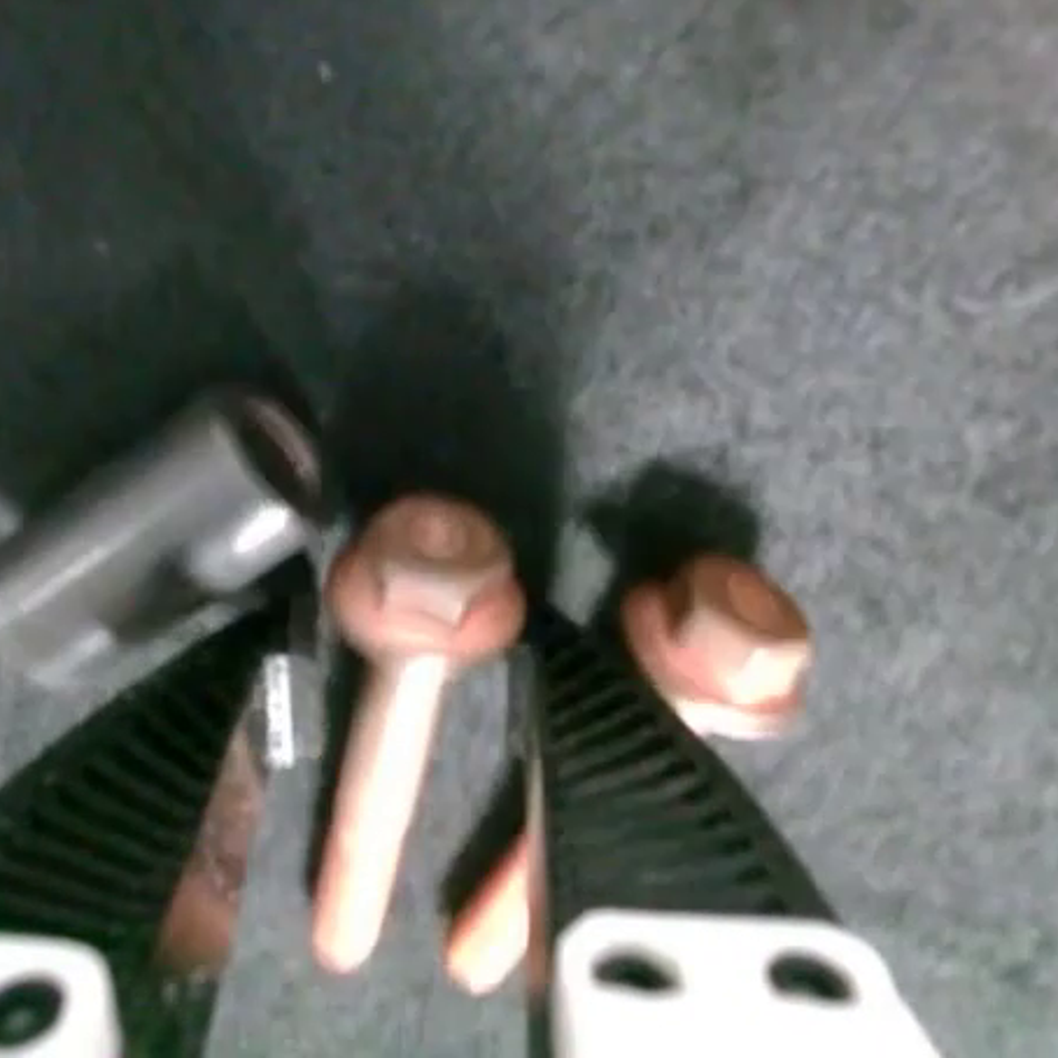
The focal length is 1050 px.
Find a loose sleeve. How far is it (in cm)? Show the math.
Position in the image: (129, 555)
Edge pixels: (6, 660), (309, 432)
Apparent size = √((309 - 6)² + (660 - 432)²) = 379 px
Real size ≈ 4.3 cm
Distance = focal length × real size / apparent size = 1050 × 4.3 / 379 = 11.9 cm
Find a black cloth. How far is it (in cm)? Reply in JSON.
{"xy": [863, 220], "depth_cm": 9.6}
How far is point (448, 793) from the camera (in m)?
0.143
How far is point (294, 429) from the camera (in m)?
0.110
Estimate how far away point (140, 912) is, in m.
0.085
